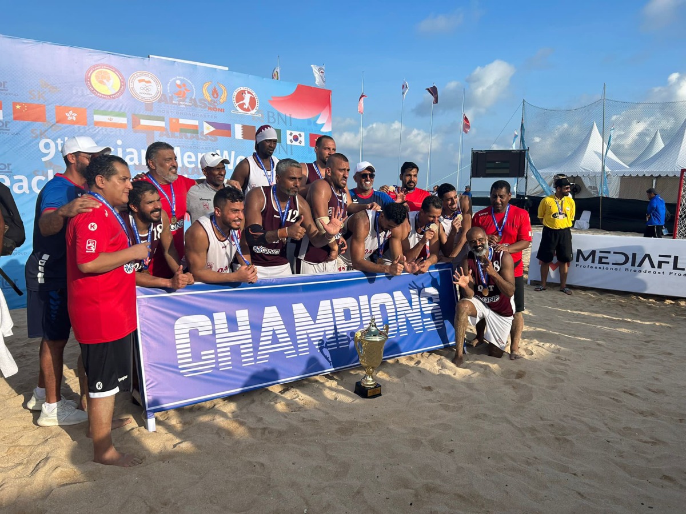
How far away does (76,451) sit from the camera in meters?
3.09

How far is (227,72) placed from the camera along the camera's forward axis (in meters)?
9.01

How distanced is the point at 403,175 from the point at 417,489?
13.9 ft

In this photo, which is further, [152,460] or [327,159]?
[327,159]

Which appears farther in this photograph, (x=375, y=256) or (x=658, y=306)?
(x=658, y=306)

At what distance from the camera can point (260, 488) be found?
2734mm

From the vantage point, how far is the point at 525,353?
17.3 feet

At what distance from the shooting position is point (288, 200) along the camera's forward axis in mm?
4238

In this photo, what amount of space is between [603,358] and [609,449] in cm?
222

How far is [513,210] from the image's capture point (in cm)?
538

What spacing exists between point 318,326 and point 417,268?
4.55ft

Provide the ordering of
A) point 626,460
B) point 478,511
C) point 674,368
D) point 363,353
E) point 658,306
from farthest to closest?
point 658,306 → point 674,368 → point 363,353 → point 626,460 → point 478,511

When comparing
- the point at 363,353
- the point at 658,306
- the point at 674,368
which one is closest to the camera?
the point at 363,353

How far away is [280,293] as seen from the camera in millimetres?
4125

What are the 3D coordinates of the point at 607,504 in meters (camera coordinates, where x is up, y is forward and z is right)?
(-1.51, 2.64, 1.62)

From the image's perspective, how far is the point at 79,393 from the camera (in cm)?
415

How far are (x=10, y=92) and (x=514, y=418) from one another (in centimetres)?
852

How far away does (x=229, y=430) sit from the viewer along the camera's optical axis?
3.40m

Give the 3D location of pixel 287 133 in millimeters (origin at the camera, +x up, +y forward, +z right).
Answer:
(2887, 10133, -1306)

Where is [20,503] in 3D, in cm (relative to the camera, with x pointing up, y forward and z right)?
(-145, 254, -189)

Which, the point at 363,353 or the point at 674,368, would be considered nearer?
the point at 363,353

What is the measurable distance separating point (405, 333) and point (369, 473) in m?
2.21

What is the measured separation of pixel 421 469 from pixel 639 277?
7.50 m
